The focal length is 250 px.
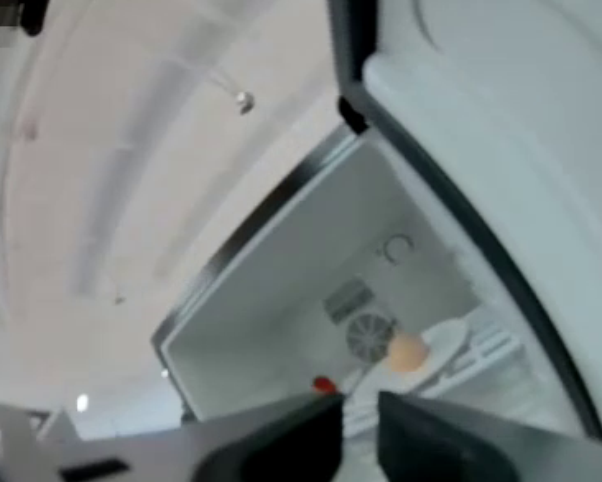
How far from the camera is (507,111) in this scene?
6.0cm

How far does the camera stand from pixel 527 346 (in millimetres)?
120

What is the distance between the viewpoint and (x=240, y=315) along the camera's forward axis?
341 millimetres

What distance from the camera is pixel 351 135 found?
7.32 inches

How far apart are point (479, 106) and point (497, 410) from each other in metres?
0.425

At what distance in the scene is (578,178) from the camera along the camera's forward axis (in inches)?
1.81

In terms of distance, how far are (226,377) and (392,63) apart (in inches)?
15.51

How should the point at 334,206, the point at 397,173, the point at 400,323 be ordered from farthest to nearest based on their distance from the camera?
the point at 400,323, the point at 334,206, the point at 397,173

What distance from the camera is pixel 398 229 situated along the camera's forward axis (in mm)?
351

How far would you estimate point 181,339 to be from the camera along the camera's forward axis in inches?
11.83

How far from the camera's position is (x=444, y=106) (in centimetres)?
8.2

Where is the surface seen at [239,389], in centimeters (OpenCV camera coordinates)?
(-9.9, 21.4, 33.1)

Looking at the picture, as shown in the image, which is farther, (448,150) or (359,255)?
(359,255)

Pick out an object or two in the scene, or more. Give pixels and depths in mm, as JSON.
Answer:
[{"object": "egg", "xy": [405, 351], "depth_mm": 223}]

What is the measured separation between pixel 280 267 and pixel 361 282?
6.09 inches

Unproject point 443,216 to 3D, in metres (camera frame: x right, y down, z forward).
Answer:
(0.097, -0.020, 0.154)

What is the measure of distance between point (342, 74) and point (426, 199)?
101 mm

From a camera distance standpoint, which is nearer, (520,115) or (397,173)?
(520,115)
